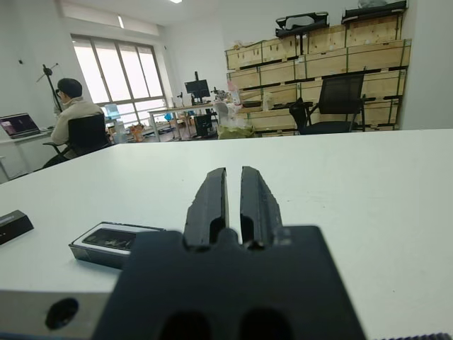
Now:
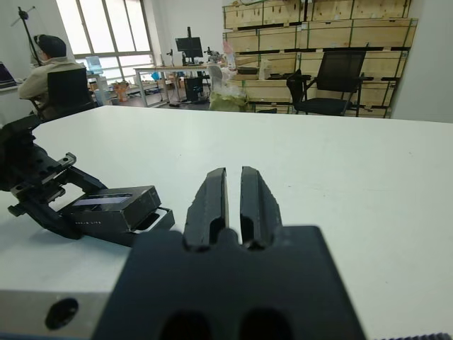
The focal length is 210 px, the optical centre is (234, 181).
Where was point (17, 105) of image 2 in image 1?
[40, 151]
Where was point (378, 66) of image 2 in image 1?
[378, 87]
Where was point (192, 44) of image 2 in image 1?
[199, 86]
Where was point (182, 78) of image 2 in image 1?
[192, 116]
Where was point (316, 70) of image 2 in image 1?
[317, 96]
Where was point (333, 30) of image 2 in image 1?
[329, 59]
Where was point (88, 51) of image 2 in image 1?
[107, 100]
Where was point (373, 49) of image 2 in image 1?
[371, 72]
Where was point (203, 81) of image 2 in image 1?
[212, 117]
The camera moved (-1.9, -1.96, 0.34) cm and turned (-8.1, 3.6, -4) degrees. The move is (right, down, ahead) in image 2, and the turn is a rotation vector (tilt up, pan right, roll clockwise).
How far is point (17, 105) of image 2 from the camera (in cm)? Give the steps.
Match in image 1: (40, 151)
Lens distortion: too large to triangulate
Depth ≈ 241.3 cm
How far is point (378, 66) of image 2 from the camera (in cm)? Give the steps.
Match in image 1: (378, 87)
Lens distortion: small
Corrected for the turn = (378, 87) rotated by (8.1, -3.6, 4) degrees = (376, 64)
Parallax in x = 376 − 378 = -2 px, too small to triangulate
Depth ≈ 206.0 cm
